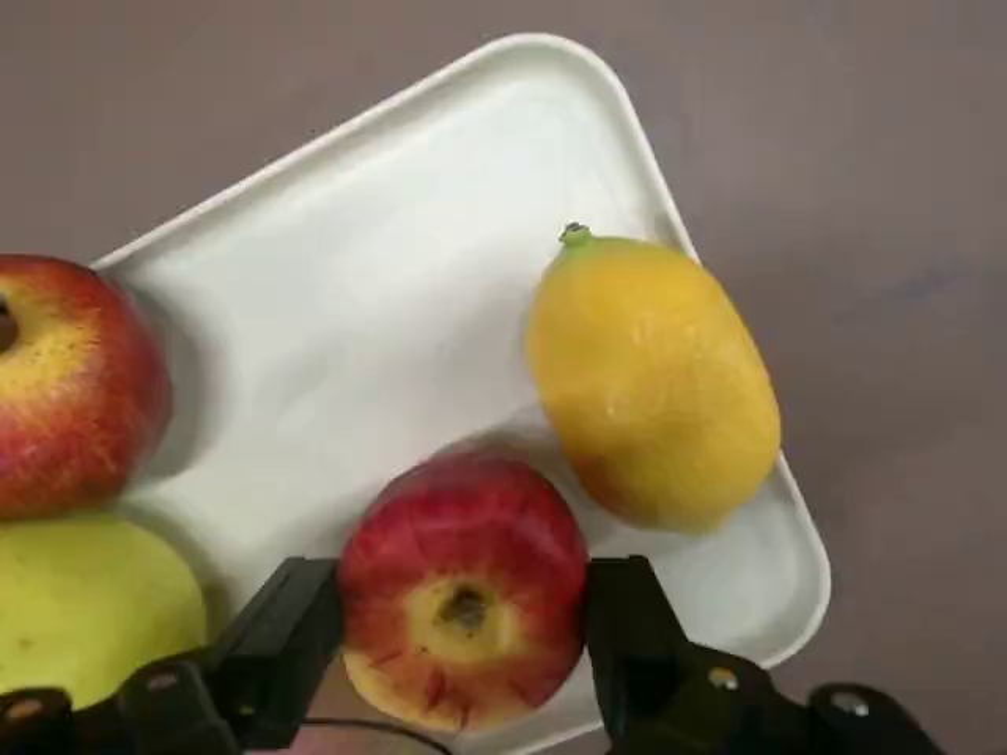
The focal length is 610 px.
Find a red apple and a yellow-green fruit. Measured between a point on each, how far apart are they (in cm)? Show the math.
Red apple: pixel (463, 570), depth ≈ 12.8 cm
Yellow-green fruit: pixel (645, 360), depth ≈ 14.3 cm
Gap in the image plane ≈ 6.1 cm
Depth gap = 14.3 - 12.8 = 1.5 cm
Straight-line distance = sqrt(gap in the image plane^2 + depth gap^2) = sqrt(6.1^2 + 1.5^2) = 6.3 cm
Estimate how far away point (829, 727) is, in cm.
8.3
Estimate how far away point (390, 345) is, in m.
0.208
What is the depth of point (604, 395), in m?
0.147
